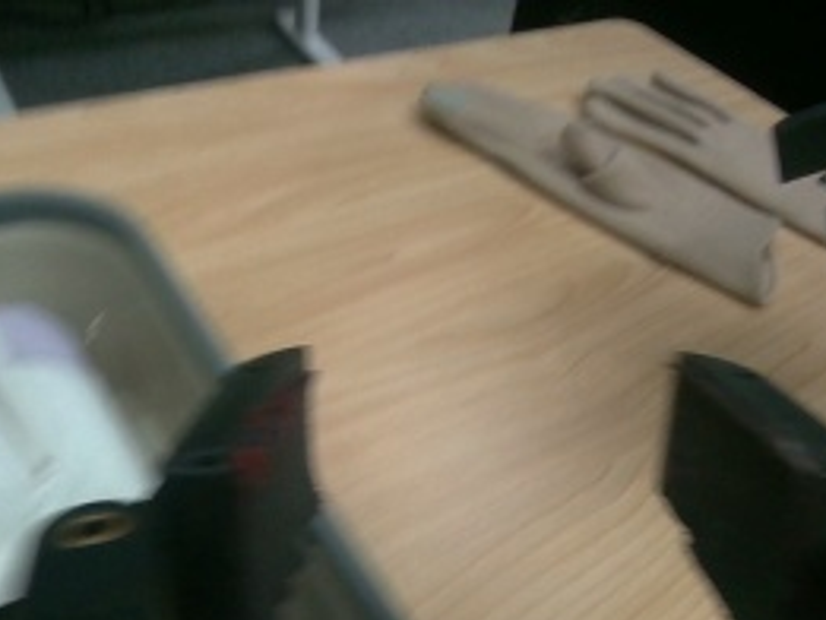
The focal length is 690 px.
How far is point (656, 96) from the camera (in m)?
0.486
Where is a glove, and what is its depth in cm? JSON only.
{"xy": [612, 181], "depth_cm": 40.0}
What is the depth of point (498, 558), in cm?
25.4
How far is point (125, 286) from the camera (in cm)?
22.3
